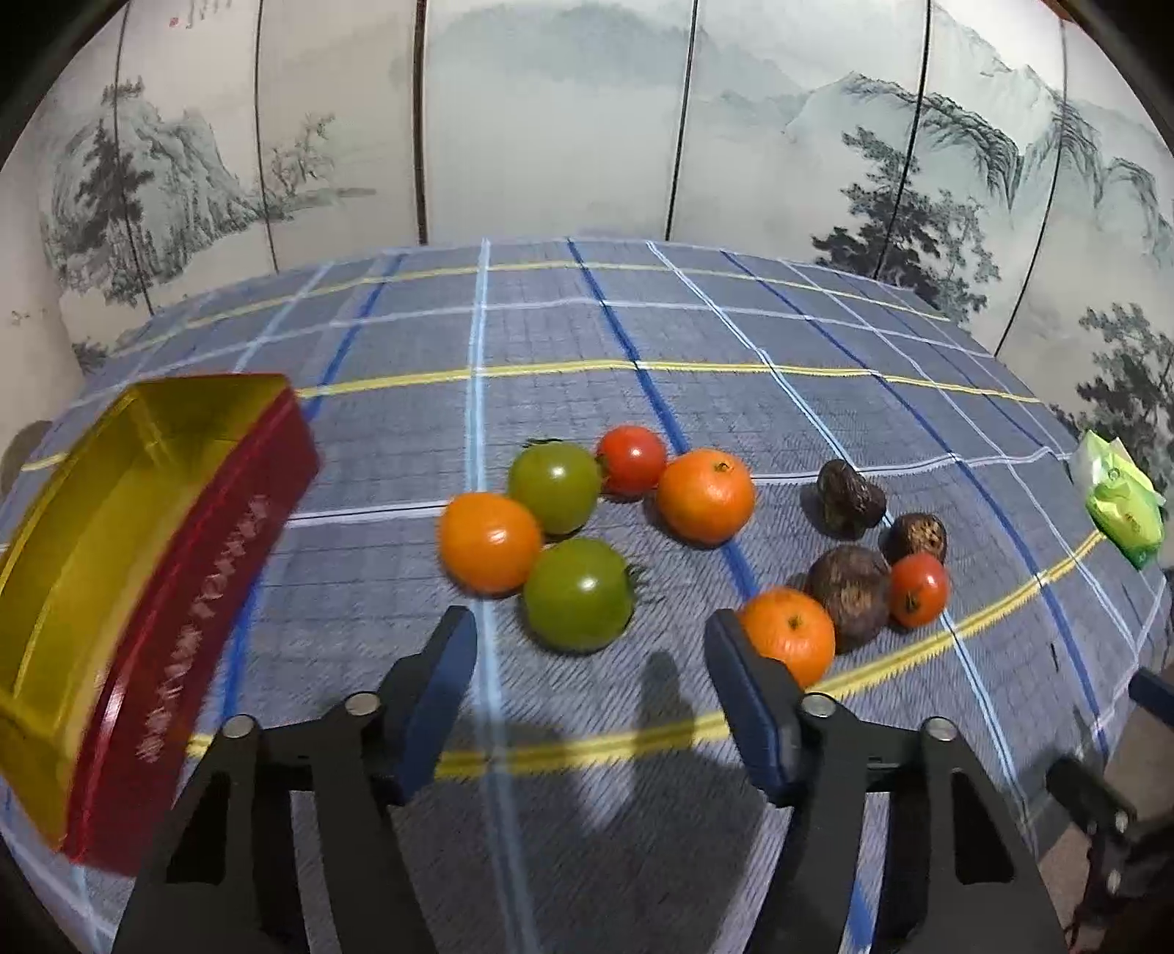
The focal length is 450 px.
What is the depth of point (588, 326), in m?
0.327
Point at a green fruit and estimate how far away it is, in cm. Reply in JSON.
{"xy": [577, 594], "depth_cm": 13.5}
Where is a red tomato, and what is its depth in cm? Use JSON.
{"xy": [633, 459], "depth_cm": 19.0}
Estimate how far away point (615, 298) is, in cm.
37.1
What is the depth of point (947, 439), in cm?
27.2
